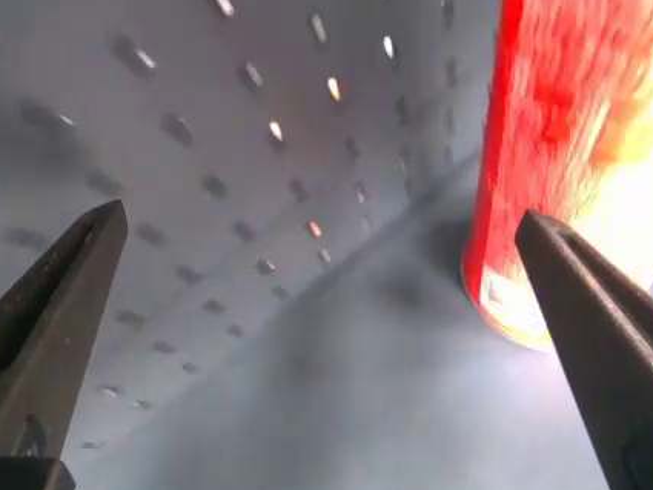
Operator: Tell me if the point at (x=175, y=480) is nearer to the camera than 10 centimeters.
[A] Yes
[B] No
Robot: [B] No
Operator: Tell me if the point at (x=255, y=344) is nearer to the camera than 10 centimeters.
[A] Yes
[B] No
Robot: [B] No
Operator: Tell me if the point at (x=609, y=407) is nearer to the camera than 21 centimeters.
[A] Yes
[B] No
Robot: [A] Yes
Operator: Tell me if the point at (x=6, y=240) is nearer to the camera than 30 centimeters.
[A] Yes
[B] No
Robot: [A] Yes
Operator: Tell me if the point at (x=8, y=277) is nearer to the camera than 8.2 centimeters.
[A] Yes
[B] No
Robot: [B] No
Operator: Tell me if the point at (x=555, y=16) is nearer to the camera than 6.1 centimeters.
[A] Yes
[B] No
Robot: [B] No
